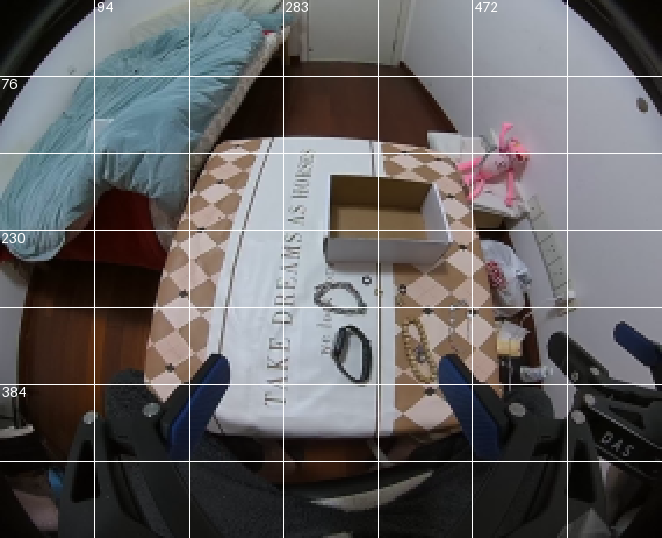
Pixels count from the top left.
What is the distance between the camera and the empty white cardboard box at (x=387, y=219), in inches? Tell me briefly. Maybe 16.5 inches.
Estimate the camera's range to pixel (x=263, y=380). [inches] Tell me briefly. Approximately 12.4 inches.
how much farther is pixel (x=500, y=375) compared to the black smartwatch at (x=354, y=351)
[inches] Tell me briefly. Pixel (x=500, y=375) sits 14.2 inches further back.
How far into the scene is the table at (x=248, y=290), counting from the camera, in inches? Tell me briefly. About 14.3 inches from the camera.
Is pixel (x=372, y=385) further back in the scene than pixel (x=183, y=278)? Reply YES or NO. NO
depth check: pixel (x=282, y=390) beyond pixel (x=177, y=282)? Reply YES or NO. NO
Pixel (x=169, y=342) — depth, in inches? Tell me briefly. I'd say 12.8 inches.
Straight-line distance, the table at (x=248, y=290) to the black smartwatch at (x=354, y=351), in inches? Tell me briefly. Looks like 6.9 inches.
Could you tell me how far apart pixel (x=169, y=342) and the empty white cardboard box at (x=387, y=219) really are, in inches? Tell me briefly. Just about 16.1 inches.
